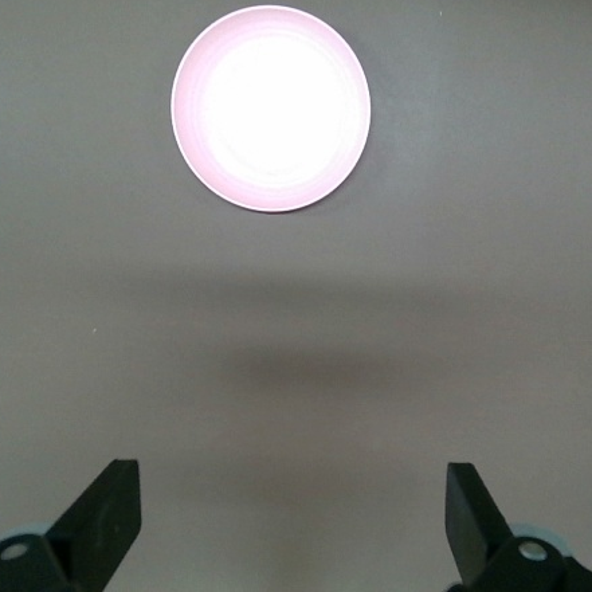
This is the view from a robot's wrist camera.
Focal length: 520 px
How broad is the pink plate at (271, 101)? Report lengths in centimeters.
roughly 19.7 cm
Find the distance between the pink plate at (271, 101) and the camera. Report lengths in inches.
roughly 20.7 in
